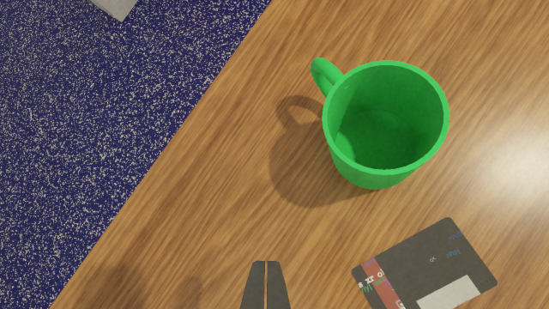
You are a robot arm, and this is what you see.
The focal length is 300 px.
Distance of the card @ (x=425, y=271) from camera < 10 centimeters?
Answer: no
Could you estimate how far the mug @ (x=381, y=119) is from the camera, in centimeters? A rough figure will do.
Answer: about 25 centimeters
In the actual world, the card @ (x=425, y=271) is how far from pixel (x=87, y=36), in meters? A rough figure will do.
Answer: about 2.01 meters
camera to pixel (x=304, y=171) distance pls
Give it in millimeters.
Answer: about 260 millimeters
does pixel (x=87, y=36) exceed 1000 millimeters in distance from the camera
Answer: yes
